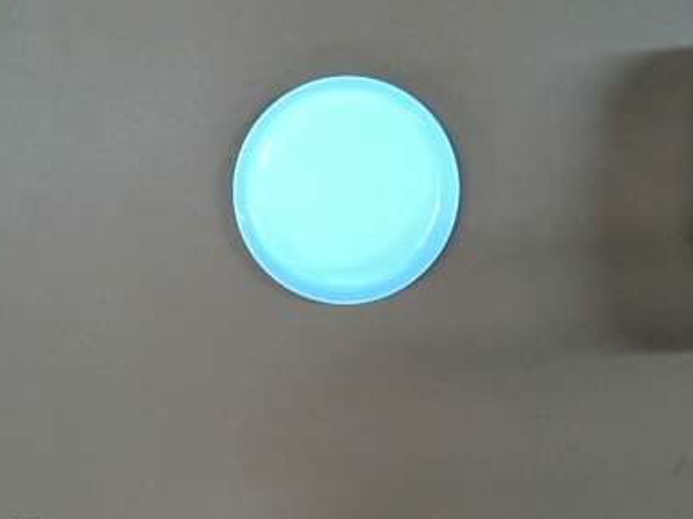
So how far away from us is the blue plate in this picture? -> 59.3 cm
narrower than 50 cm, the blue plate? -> yes
